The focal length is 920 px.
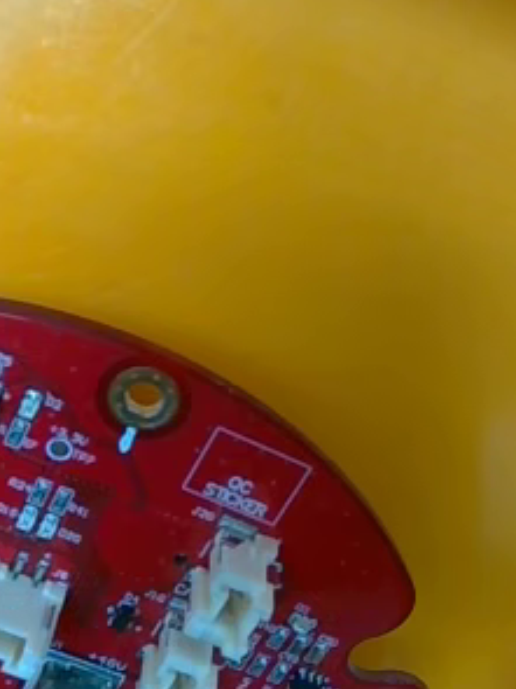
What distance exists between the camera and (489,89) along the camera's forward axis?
8.4 centimetres

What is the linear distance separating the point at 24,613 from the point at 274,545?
0.079ft

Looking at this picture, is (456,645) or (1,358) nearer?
(1,358)

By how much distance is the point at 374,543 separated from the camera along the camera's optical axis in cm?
9.0

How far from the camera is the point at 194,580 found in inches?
3.44

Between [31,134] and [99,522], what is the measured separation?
0.04 meters

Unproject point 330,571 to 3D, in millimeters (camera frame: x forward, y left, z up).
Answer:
(90, -7, -22)

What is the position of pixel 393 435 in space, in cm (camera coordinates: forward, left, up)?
(9.4, -1.4, -0.9)

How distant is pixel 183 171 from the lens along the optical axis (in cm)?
8.3

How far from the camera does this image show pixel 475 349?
0.300 feet

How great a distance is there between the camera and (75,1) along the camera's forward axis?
3.08 inches

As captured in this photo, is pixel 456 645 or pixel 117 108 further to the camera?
pixel 456 645

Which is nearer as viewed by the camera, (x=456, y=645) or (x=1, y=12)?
(x=1, y=12)

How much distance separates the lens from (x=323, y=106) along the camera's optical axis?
0.08m

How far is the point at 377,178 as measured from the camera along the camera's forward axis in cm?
8.5

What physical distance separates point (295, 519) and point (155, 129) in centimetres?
3.9

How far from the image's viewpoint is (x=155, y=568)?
0.292 ft

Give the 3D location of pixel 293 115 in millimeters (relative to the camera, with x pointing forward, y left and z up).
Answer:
(83, -3, 21)

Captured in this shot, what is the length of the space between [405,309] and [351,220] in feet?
0.03

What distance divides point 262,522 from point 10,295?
32 mm
